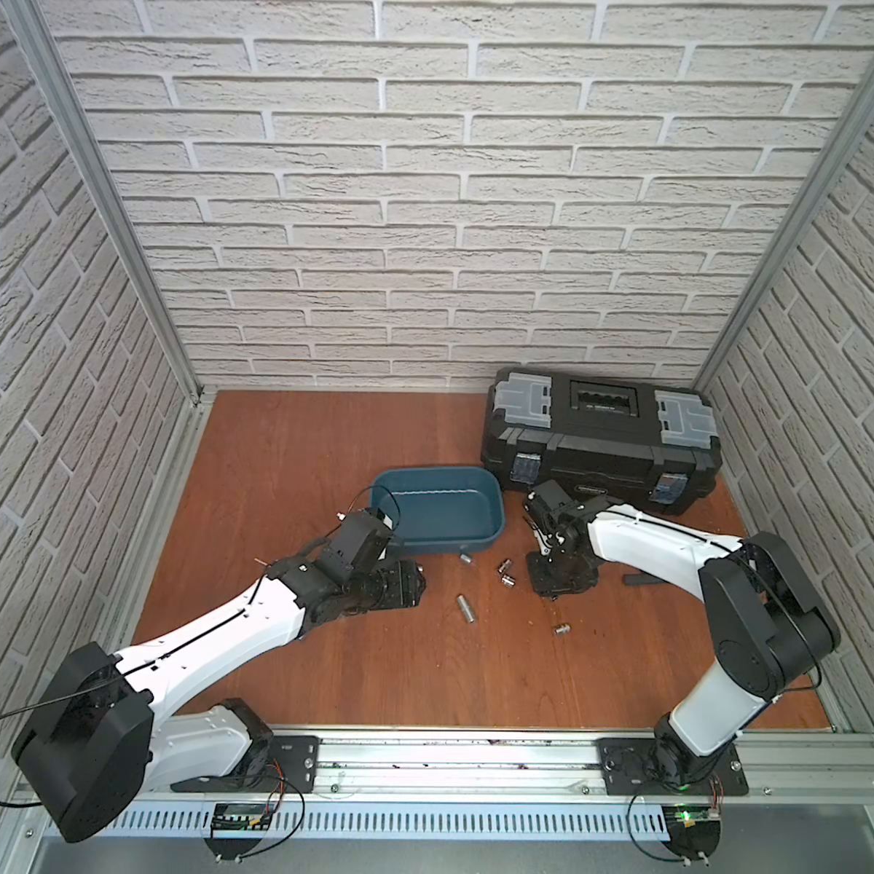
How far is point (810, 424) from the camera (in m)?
0.91
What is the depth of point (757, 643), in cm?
46.6
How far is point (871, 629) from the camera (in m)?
0.79
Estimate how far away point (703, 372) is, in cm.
119.8
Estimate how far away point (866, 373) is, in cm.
79.4
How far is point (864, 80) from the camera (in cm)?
77.4
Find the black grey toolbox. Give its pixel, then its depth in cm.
(641, 445), 91.6 cm
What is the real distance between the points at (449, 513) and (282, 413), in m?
0.45
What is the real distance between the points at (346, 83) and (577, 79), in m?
0.34
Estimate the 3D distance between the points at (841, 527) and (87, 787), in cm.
103.2
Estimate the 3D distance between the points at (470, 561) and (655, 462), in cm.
36.5
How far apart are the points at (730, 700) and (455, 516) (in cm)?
55.6
